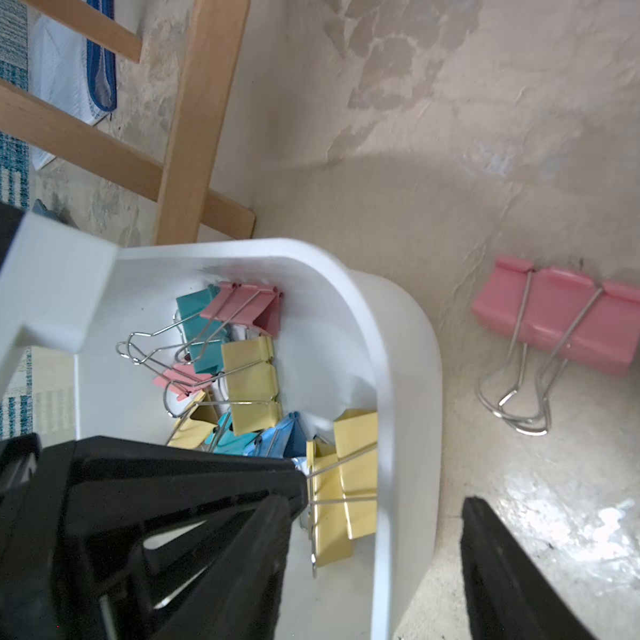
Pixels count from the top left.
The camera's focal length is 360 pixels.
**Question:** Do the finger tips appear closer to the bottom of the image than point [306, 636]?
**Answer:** no

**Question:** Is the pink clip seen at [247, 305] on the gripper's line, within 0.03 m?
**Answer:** no

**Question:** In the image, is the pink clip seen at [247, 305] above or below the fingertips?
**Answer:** above

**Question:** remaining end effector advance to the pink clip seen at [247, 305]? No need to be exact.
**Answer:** approximately 5 in

